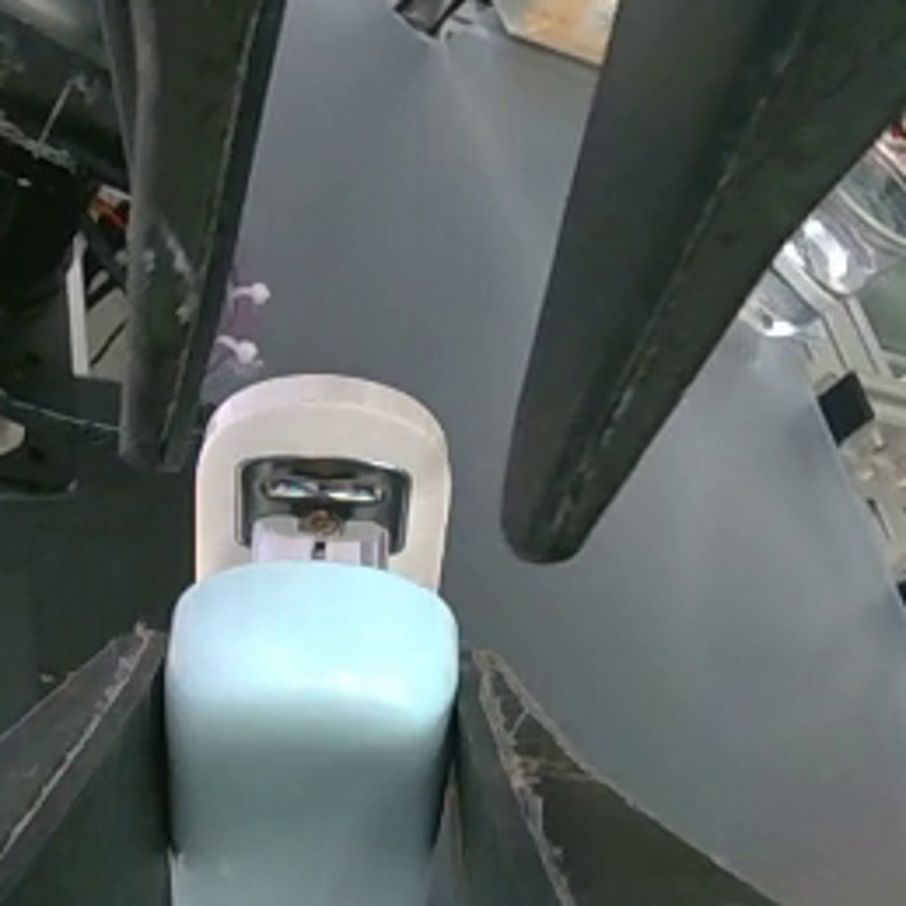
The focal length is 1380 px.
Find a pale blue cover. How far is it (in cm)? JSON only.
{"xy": [309, 669], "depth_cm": 12.4}
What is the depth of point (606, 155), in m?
0.13
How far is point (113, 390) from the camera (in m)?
0.47
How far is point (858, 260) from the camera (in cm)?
73.3
